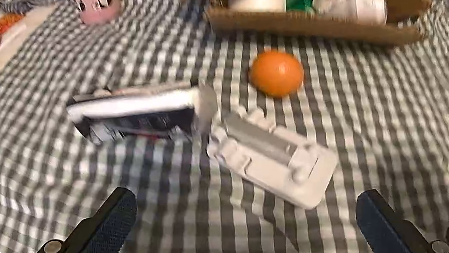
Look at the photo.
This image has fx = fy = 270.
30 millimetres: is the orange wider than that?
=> Yes
